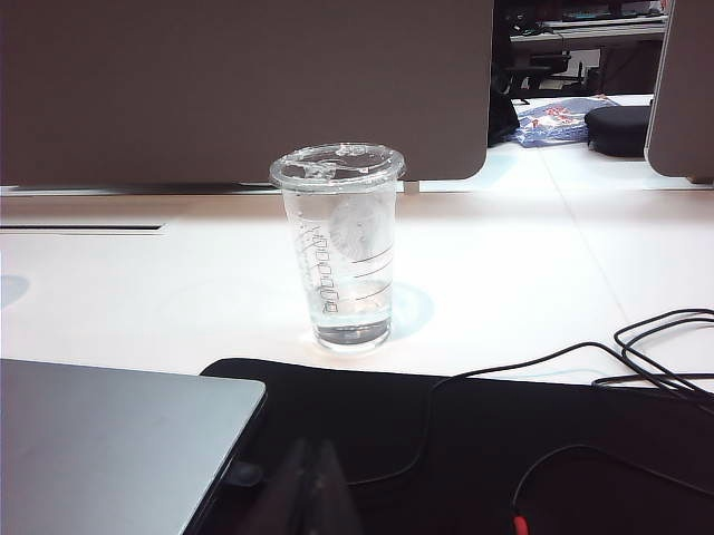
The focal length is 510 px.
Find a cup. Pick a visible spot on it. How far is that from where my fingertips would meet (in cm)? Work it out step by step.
Where the fingertips would meet: pixel (315, 463), depth ≈ 9.6 cm
Cup: pixel (338, 186), depth ≈ 32.7 cm
Forward = object depth − fingertip depth = 32.7 − 9.6 = 23.1 cm
Right of the fingertips ≈ -0.7 cm
Down from the fingertips ≈ -8.8 cm
Straight-line distance = √(forward² + right² + down²) = √(23.1² + (-0.7)² + (-8.8)²) = 24.7 cm
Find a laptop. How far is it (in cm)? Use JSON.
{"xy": [113, 451], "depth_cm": 29.1}
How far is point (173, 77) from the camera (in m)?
0.694
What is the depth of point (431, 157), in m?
0.700
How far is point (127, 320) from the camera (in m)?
0.470
